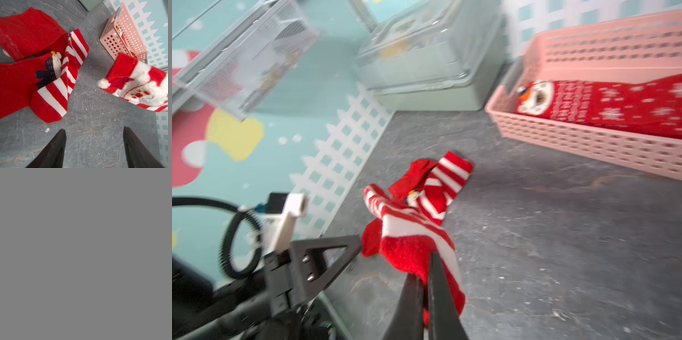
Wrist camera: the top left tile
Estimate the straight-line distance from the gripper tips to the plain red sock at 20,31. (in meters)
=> 0.206 meters
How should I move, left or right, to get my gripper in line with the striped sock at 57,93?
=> left
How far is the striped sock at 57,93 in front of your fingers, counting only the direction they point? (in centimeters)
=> 9.1 centimeters
